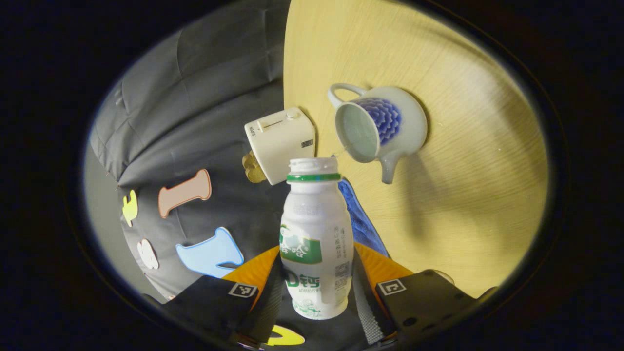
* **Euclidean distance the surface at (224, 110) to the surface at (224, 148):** 20 centimeters
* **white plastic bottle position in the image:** (316, 234)
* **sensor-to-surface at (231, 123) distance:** 60 centimeters
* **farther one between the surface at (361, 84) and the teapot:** the surface at (361, 84)
